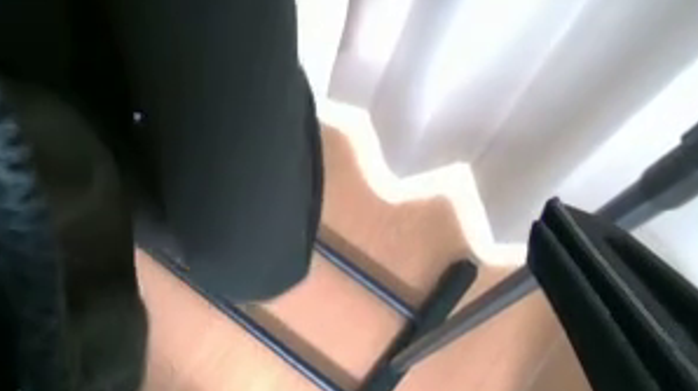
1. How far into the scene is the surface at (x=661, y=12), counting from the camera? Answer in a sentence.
The distance from the camera to the surface at (x=661, y=12) is 73.2 cm.
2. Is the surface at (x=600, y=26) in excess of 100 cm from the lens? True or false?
False.
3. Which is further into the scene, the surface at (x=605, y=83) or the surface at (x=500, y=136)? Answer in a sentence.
Seen from the camera, of the surface at (x=605, y=83) and the surface at (x=500, y=136) the further one is the surface at (x=500, y=136).
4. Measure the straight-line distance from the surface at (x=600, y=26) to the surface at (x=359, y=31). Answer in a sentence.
The surface at (x=359, y=31) lies at a distance from the surface at (x=600, y=26) of about 32.1 cm.
